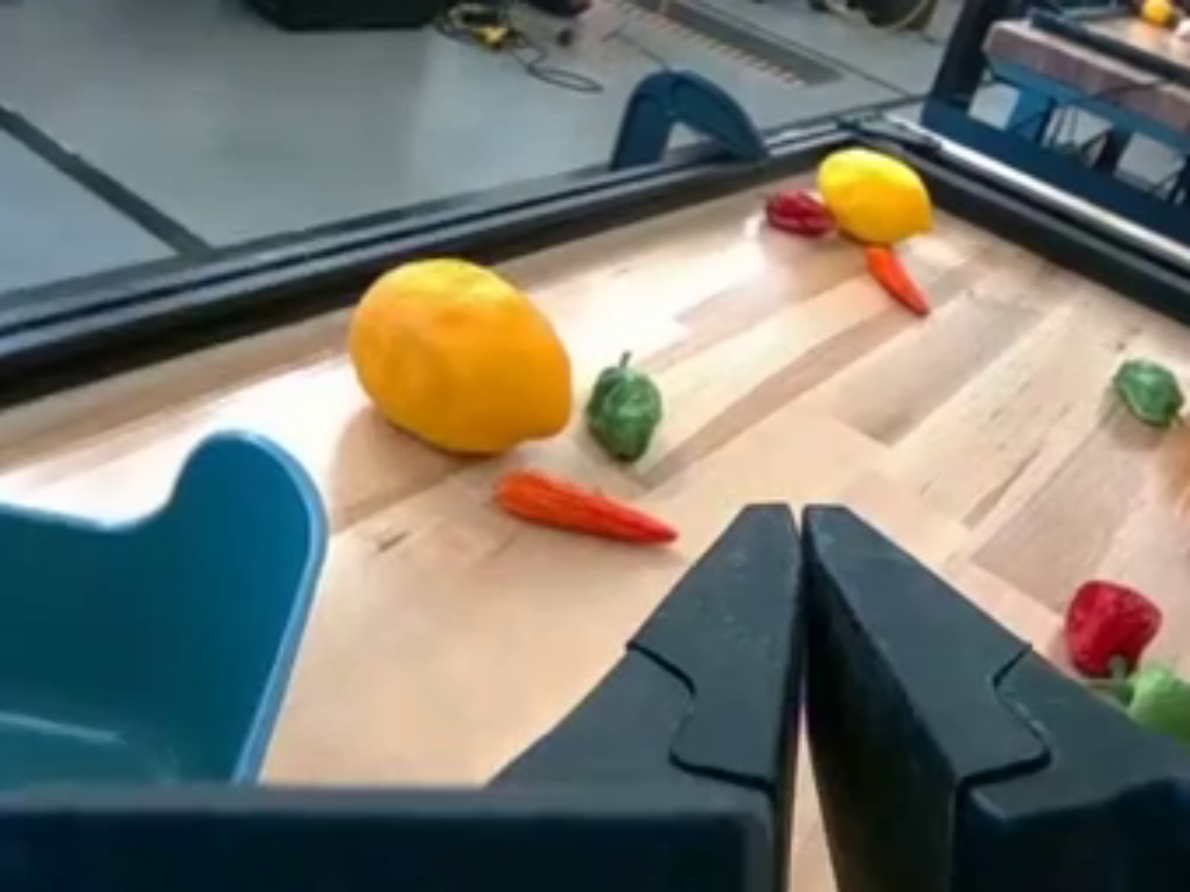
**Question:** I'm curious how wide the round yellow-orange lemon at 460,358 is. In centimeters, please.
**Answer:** 6.9cm

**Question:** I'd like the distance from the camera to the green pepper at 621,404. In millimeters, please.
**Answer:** 392mm

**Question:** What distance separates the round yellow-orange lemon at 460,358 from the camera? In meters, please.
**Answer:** 0.345m

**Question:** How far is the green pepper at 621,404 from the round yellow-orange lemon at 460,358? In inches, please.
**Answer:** 2.6in

